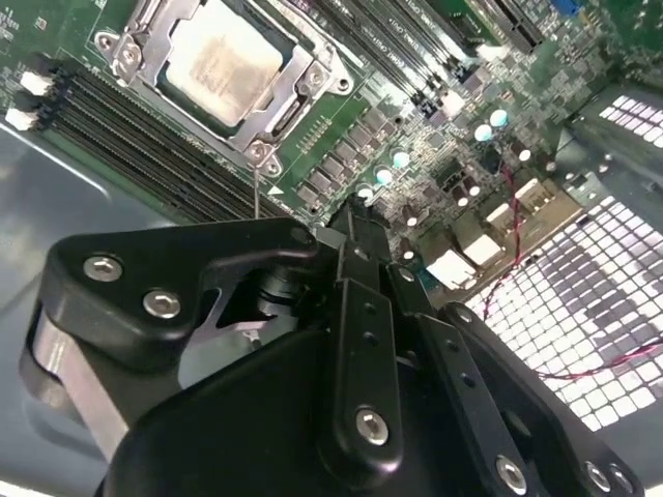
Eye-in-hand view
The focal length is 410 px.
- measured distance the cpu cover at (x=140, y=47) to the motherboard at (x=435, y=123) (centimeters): 13.5
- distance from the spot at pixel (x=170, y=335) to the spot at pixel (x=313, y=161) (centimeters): 15.9
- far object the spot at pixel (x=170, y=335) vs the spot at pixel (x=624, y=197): spot at pixel (x=624, y=197)
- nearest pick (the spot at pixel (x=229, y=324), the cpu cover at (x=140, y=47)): spot at pixel (x=229, y=324)
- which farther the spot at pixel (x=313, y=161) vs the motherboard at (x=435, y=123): spot at pixel (x=313, y=161)
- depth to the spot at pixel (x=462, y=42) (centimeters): 17.9
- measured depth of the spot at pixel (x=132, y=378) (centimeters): 6.6
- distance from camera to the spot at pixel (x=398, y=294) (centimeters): 11.2
